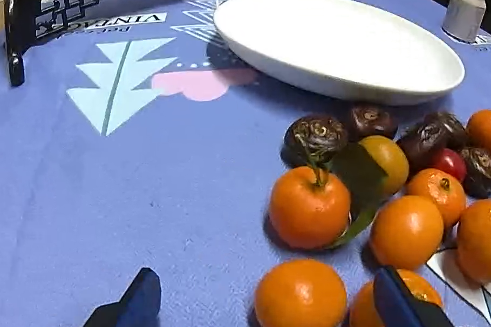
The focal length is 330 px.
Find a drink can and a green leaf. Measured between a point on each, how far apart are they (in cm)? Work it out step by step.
Drink can: at (465, 11), depth ≈ 41.5 cm
Green leaf: at (363, 176), depth ≈ 15.6 cm
Difference in the image plane ≈ 39.0 cm
Depth difference = 41.5 - 15.6 = 25.9 cm
Straight-line distance = √(difference in the image plane² + depth difference²) = √(39.0² + 25.9²) = 46.8 cm
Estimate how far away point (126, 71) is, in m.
0.267
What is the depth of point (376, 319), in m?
0.117
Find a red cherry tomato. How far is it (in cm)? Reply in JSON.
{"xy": [448, 160], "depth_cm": 19.4}
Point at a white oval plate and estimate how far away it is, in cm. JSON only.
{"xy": [327, 45], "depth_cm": 32.8}
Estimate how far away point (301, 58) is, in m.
0.297
